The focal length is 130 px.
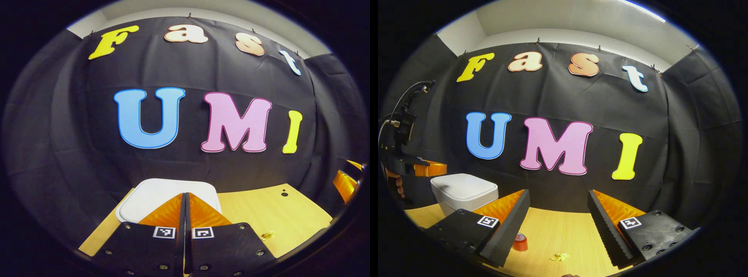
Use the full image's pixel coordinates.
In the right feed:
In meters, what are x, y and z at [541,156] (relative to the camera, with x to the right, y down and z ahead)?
(-0.117, 0.114, 0.661)

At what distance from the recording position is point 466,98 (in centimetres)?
54.2

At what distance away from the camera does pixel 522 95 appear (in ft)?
2.25

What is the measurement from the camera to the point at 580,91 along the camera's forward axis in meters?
0.70

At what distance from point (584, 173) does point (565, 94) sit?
0.53m

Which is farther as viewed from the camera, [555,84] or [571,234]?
[555,84]

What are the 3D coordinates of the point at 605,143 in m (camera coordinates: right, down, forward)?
(0.247, 0.028, 0.685)

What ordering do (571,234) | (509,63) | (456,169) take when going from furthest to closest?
(509,63)
(456,169)
(571,234)

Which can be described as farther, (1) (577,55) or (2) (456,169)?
(1) (577,55)

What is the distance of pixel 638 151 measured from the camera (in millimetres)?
697

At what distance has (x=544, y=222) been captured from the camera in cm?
54.4

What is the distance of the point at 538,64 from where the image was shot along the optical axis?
0.70 meters

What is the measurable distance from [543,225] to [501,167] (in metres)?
0.47

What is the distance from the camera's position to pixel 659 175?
27.38 inches

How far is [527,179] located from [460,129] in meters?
0.55

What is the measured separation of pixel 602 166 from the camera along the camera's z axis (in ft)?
2.23

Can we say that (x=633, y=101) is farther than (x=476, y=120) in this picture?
Yes

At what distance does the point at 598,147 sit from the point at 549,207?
0.53m

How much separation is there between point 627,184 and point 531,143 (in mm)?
686

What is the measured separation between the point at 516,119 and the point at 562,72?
455mm

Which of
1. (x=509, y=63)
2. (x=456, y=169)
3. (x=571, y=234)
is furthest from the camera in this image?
(x=509, y=63)

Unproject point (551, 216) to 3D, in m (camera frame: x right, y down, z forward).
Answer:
(-0.066, 0.564, 0.631)

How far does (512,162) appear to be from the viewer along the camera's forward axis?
66.2 cm
